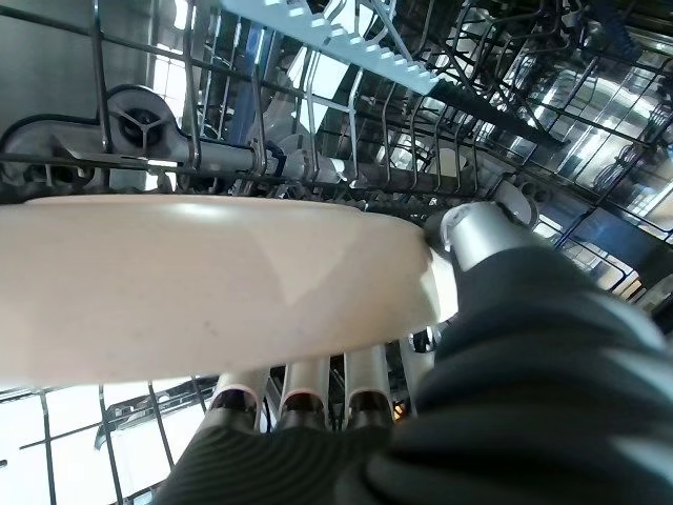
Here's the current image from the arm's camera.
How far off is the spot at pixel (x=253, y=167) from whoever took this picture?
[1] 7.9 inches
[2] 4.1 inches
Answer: [1]
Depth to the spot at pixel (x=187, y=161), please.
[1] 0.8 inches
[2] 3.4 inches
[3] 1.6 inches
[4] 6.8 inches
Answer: [4]
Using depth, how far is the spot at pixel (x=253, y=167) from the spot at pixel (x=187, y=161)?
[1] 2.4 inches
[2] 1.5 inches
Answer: [2]
